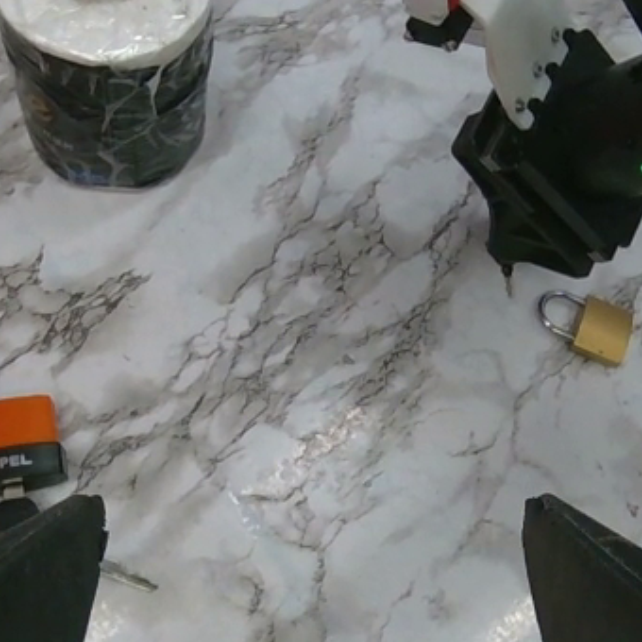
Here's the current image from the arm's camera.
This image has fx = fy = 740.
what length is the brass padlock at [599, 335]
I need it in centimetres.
The longest side of the brass padlock at [599, 335] is approximately 5.5 cm.
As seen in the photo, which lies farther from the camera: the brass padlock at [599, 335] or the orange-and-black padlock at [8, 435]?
When the brass padlock at [599, 335] and the orange-and-black padlock at [8, 435] are compared by camera distance, the farther is the brass padlock.
